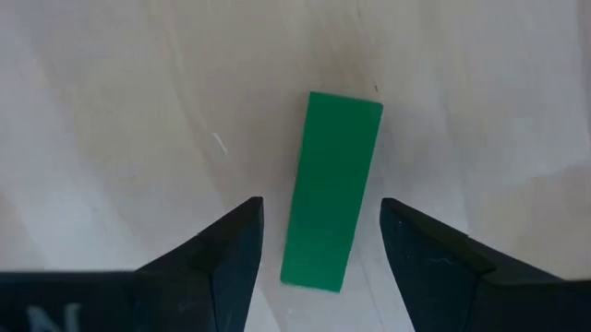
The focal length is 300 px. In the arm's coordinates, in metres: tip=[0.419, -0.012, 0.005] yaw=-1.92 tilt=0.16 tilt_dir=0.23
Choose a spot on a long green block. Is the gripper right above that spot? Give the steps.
Long green block: pixel (333, 189)
Going straight down, the gripper lands at: (323, 211)
Offset right in the image ≈ 0.003 m
Offset up in the image ≈ 0.009 m
Image right, in the arm's axes = (cos(yaw), sin(yaw)) = (cos(-1.92), sin(-1.92)) = (-0.342, -0.940)
Image up, in the arm's axes = (-sin(yaw), cos(yaw)) = (0.940, -0.342)
Move = offset right × image right + offset up × image up = 0.003 × (-0.342, -0.940) + 0.009 × (0.940, -0.342) = (0.007, -0.006) m
Goal = tip + move = (0.419, -0.012) + (0.007, -0.006) = (0.426, -0.018) m
Distance to move = √(0.007² + (-0.006)²) = 0.009 m
Lined up (within 0.02 m)? 0.009 < 0.02, so yes
